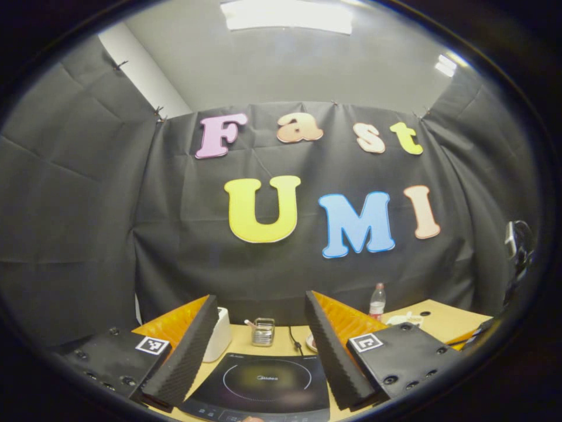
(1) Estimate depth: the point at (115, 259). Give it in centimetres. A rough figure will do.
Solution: That's 58 centimetres.
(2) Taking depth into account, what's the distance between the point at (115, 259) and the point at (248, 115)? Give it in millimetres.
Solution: Around 1199 millimetres, point to point.
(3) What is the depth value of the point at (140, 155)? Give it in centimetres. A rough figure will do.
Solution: I'd say 86 centimetres.
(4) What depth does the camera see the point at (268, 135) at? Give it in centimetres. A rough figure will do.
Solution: Roughly 98 centimetres.
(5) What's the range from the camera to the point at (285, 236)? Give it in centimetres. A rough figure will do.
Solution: It's roughly 82 centimetres from the lens.
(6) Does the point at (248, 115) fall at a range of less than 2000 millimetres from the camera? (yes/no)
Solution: yes
